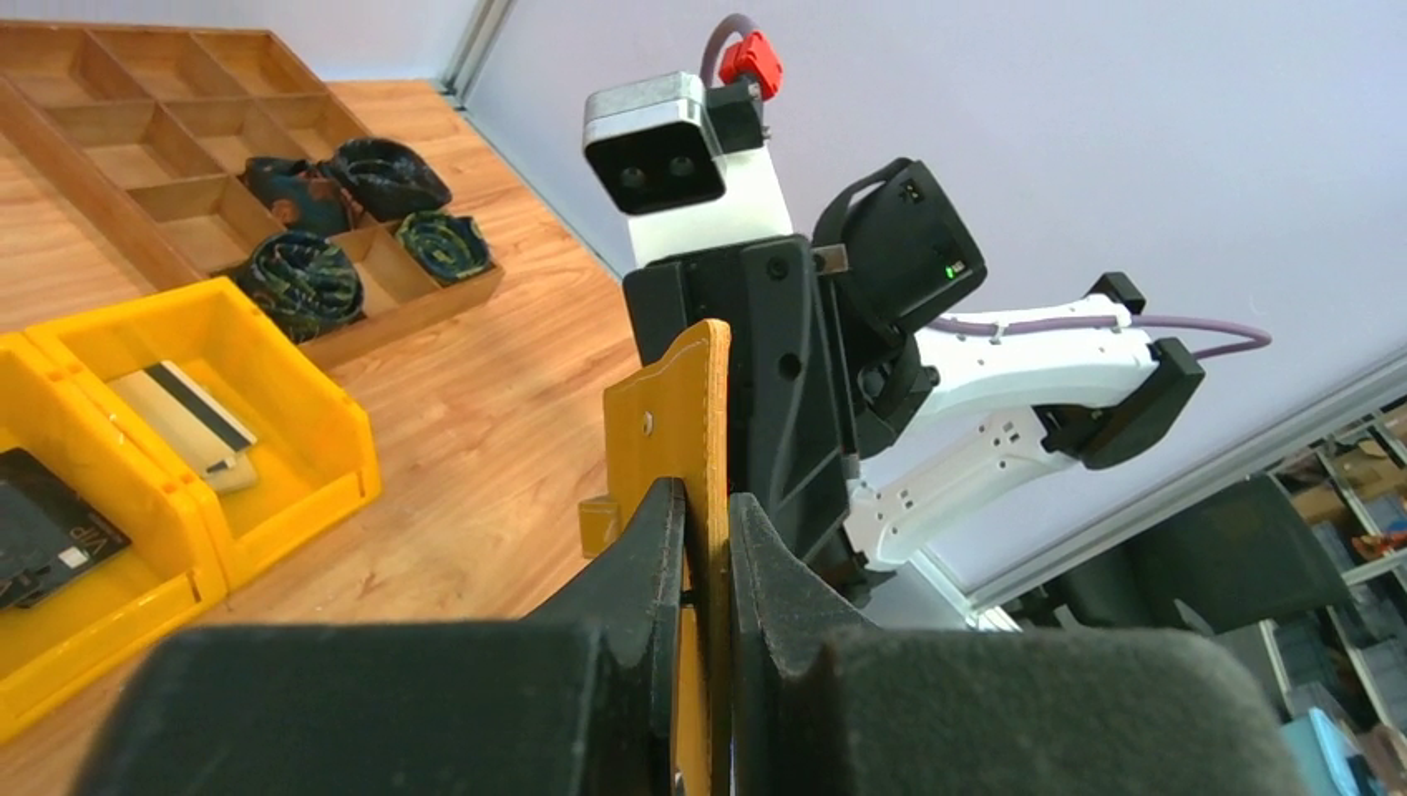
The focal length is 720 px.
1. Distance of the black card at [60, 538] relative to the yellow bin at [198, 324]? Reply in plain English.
roughly 16.2 cm
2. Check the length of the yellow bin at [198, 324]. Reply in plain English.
Around 18.4 cm, longest side.
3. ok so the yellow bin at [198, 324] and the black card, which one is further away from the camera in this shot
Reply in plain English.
The farther one is the yellow bin.
